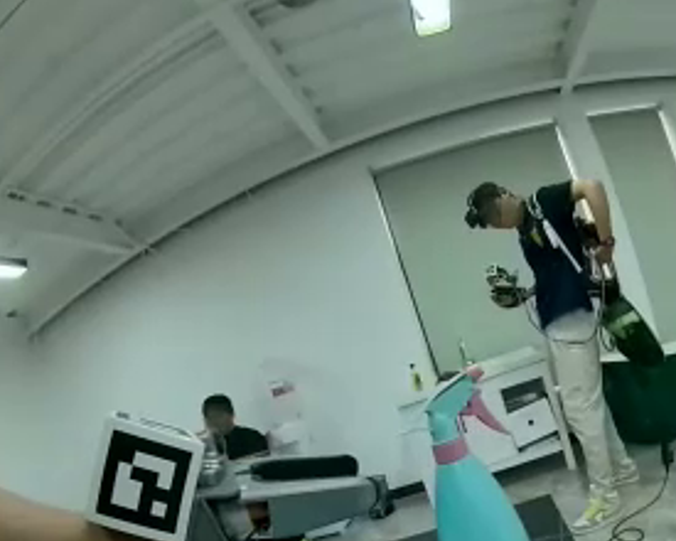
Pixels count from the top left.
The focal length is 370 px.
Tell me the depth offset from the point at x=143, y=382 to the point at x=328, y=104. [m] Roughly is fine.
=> Estimated -0.6 m.
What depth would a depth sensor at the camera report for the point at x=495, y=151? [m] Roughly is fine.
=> 2.9 m, roughly.
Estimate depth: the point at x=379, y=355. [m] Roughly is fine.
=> Maybe 2.8 m.
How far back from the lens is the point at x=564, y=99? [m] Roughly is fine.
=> About 2.7 m.
